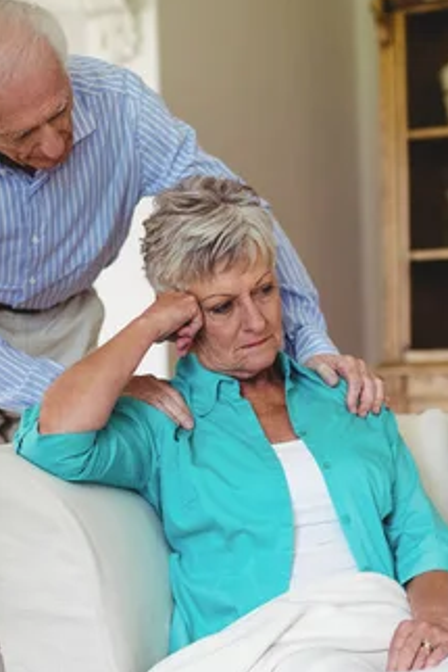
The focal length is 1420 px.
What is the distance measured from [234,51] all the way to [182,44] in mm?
256

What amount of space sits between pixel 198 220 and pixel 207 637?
1.84 feet

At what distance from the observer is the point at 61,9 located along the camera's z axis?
4201mm

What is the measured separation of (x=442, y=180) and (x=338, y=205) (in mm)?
360

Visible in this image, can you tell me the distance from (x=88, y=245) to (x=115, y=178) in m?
0.12

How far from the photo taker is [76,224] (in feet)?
7.49

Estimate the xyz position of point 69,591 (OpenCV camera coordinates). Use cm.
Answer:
(-19, 31, 173)

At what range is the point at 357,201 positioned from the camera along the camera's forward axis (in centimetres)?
469

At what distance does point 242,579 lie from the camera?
186 centimetres

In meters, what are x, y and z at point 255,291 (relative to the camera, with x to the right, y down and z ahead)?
(0.04, -0.06, 1.96)

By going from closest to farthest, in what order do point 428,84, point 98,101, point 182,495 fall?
point 182,495 < point 98,101 < point 428,84

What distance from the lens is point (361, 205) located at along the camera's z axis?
471cm

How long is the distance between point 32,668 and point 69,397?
339mm

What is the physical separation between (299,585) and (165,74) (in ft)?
7.31

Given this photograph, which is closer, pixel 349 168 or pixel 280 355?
pixel 280 355

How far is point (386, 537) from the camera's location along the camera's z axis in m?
2.00

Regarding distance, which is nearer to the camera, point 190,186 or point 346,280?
point 190,186

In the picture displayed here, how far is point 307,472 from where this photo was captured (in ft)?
6.38

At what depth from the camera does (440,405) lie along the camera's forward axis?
409 centimetres

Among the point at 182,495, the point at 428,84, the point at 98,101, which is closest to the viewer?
the point at 182,495

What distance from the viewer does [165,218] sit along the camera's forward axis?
1.97m

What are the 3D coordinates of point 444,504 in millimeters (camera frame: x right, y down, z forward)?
(353, 268, 2246)

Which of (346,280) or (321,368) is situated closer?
(321,368)
